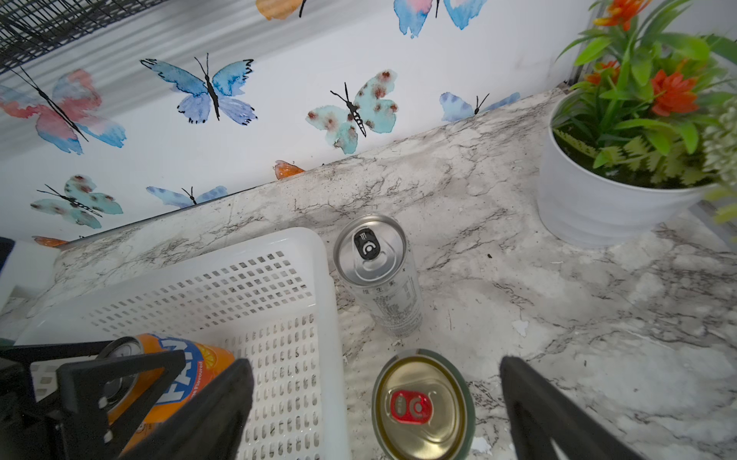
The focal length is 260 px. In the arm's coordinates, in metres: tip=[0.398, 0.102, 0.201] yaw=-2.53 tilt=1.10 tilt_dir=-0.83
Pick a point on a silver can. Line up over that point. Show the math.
Silver can: at (372, 251)
Spot straight below the gripper: (402, 397)
Gap right in the image ≈ -0.011 m
Gap up in the image ≈ 0.078 m
Image right, in the arm's axes = (cos(yaw), sin(yaw)) = (cos(-2.53), sin(-2.53)) = (-0.819, -0.574)
Image up, in the arm's axes = (-sin(yaw), cos(yaw)) = (0.574, -0.819)
Move = gap right * image right + gap up * image up = -0.011 * (-0.819, -0.574) + 0.078 * (0.574, -0.819) = (0.054, -0.058) m
Goal = tip + move = (0.398, 0.102) + (0.054, -0.058) = (0.452, 0.044) m
Length of the move = sqrt(0.054^2 + (-0.058)^2) = 0.079 m
Lined up before moving (within 0.02 m)? 0.079 >= 0.02, so no
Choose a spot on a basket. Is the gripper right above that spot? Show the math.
Basket: at (247, 299)
Spot straight below the gripper: (402, 397)
Gap right in the image ≈ -0.187 m
Gap up in the image ≈ 0.099 m
Image right, in the arm's axes = (cos(yaw), sin(yaw)) = (cos(-2.53), sin(-2.53)) = (-0.819, -0.574)
Image up, in the arm's axes = (-sin(yaw), cos(yaw)) = (0.574, -0.819)
Move = gap right * image right + gap up * image up = -0.187 * (-0.819, -0.574) + 0.099 * (0.574, -0.819) = (0.210, 0.026) m
Goal = tip + move = (0.398, 0.102) + (0.210, 0.026) = (0.608, 0.128) m
Length of the move = sqrt(0.210^2 + 0.026^2) = 0.212 m
Lined up (within 0.02 m)? 0.212 >= 0.02, so no
